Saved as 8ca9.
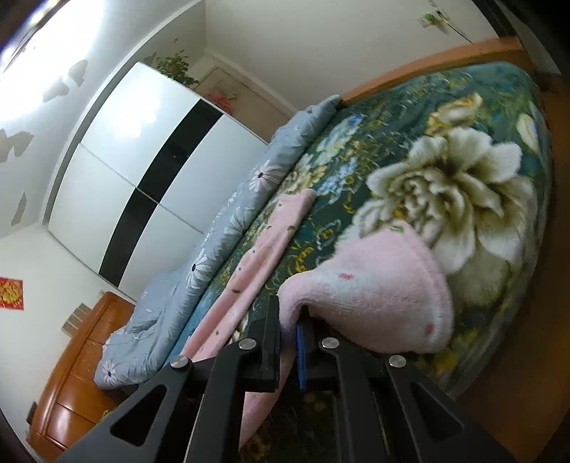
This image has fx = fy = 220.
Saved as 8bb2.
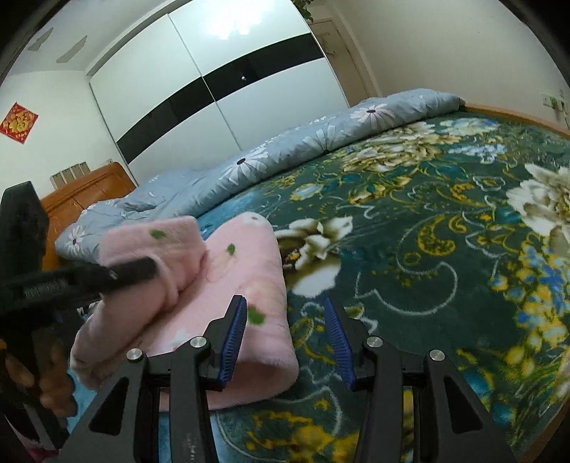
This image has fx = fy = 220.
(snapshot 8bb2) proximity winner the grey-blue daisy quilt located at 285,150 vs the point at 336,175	the point at 336,175
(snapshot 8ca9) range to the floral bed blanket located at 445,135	0.20 m
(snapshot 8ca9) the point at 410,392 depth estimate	0.05 m
